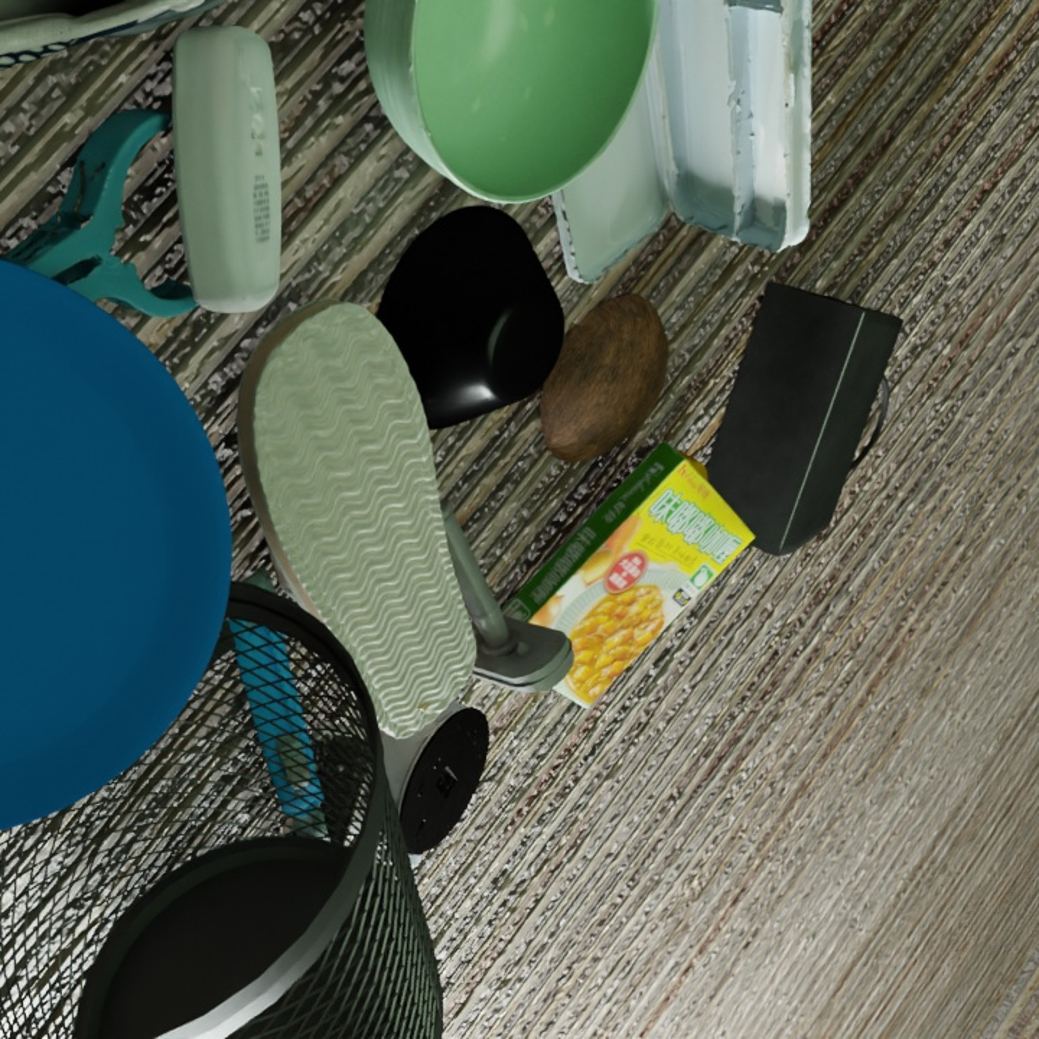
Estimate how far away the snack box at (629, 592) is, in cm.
86.8
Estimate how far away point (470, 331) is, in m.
0.67
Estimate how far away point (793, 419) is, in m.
0.94
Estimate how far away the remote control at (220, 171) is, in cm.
54.7
